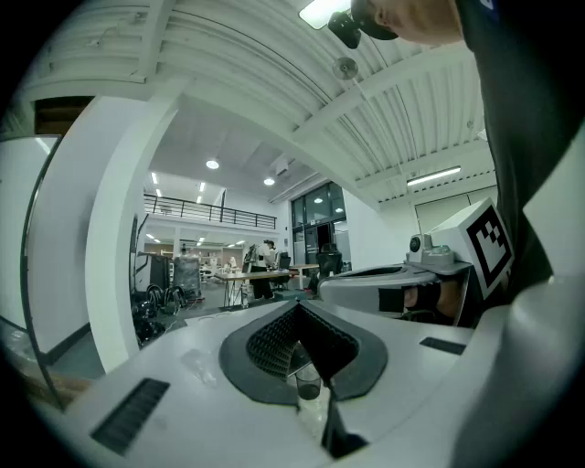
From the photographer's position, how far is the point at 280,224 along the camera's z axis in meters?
8.298

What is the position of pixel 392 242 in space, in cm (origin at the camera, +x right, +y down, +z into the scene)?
(310.8, 34.8, 385.9)

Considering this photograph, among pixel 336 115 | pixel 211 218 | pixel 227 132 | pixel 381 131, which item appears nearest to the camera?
pixel 336 115

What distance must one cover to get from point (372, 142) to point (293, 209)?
648.7 cm

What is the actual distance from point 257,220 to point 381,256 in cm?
649.6

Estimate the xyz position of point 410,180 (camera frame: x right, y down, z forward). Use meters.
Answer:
(2.372, -1.054, 2.237)

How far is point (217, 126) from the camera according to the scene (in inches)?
154.63

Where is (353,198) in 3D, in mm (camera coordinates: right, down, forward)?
(2227, -1269, 4975)

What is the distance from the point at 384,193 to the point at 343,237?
2.519m

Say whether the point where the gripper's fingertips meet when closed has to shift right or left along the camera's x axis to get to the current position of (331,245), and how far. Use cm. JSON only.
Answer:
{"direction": "right", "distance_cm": 69.9}

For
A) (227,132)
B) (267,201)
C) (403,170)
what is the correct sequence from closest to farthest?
(403,170) → (227,132) → (267,201)

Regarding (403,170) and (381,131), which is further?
(403,170)

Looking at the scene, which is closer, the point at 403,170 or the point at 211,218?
the point at 403,170

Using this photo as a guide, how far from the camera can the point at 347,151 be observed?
6.696 ft

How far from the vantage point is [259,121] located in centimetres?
127.0

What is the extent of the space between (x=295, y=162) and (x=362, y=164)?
4338 millimetres

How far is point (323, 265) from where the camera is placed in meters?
2.649

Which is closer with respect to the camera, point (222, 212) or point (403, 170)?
point (403, 170)

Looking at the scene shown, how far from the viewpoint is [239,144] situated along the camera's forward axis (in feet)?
16.390

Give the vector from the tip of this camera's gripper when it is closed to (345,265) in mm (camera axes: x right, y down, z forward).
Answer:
(2014, 1291, 5104)

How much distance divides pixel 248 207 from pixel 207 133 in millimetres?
4335

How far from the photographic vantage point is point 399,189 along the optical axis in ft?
10.648

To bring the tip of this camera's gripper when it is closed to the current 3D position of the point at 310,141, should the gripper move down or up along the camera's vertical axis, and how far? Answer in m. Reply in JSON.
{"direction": "up", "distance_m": 1.402}

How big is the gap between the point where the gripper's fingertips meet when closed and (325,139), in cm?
229.2

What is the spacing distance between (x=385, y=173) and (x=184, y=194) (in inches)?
360.42

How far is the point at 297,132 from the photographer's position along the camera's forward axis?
160.5cm

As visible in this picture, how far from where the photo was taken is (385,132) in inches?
61.03
